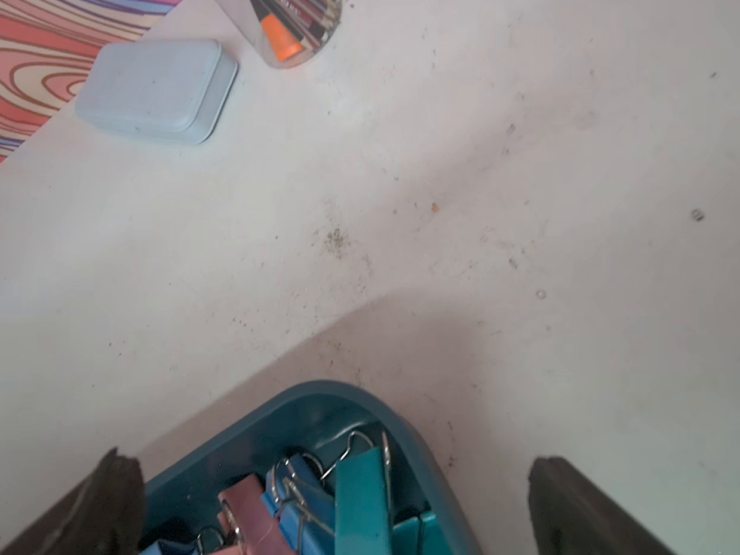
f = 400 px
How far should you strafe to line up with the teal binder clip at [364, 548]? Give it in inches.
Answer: 0.3 inches to the right.
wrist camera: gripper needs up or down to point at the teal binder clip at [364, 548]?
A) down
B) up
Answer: A)
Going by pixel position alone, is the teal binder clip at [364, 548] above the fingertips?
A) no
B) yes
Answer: A)
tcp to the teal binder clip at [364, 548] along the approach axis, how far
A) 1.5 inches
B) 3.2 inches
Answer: A)
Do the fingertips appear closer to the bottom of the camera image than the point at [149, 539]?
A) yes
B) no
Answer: B)
